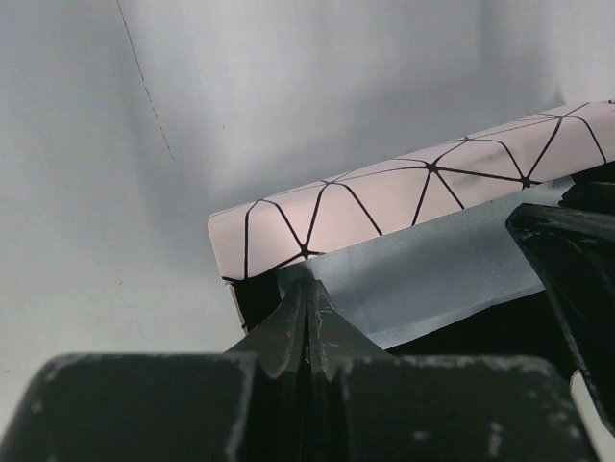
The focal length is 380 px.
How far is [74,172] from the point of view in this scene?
0.429 feet

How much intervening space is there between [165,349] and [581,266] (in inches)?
6.01

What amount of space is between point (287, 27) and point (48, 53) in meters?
0.080

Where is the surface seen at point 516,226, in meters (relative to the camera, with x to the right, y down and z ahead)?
(0.078, -0.003, 0.142)

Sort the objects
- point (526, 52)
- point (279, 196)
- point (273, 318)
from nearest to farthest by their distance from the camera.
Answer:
point (273, 318)
point (279, 196)
point (526, 52)

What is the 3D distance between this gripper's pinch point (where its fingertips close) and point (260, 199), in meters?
0.038

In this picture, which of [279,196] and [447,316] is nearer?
[279,196]

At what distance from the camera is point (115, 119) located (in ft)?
0.427

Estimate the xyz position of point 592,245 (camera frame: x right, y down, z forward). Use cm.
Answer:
(8.6, 0.4, 11.4)

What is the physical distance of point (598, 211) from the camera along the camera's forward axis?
144 mm

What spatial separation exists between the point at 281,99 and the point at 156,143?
0.158 feet

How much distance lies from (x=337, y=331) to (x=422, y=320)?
0.298 ft

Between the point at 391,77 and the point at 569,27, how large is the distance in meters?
0.081

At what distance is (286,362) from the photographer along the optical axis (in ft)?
0.231

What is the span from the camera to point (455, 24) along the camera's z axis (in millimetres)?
146

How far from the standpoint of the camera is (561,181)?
0.162 meters

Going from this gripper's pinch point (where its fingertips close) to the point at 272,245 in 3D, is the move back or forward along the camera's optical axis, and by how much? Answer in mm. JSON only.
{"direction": "back", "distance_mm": 32}

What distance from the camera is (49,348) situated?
5.56 inches

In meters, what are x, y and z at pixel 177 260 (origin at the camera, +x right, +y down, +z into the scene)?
(-0.051, 0.010, 0.144)

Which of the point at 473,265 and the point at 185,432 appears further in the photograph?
the point at 473,265

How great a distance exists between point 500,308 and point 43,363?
19.0cm

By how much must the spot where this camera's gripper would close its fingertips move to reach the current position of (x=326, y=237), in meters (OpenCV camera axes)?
(0.007, -0.017, -0.029)

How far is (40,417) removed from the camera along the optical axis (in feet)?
0.103

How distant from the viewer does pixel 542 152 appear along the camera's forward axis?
134 millimetres

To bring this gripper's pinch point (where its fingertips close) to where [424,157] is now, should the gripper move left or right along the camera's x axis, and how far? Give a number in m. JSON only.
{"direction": "right", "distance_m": 0.042}

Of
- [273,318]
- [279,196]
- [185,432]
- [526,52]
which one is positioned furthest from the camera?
[526,52]

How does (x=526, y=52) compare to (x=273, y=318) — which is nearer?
(x=273, y=318)
